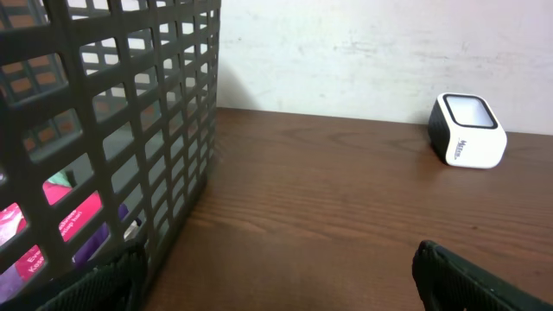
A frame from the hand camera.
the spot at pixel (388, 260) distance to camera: 29.5 cm
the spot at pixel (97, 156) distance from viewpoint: 13.7 cm
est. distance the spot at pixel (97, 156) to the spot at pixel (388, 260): 28.1 cm
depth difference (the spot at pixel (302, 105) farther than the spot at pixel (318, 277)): 33.1 cm
